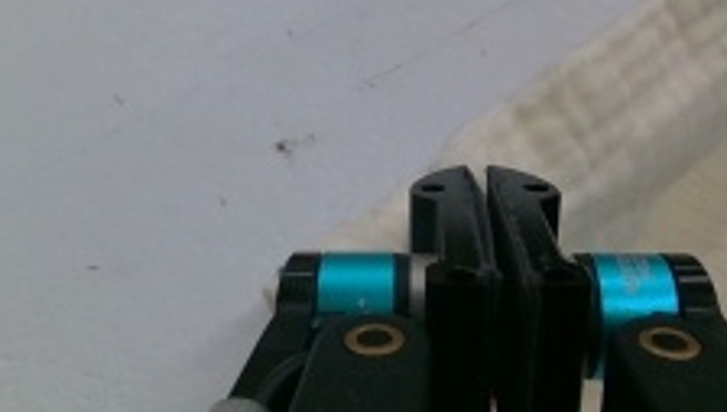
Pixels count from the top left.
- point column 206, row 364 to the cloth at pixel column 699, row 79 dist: 15 cm.
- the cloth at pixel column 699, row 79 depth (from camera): 19 cm.
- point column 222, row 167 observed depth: 22 cm.
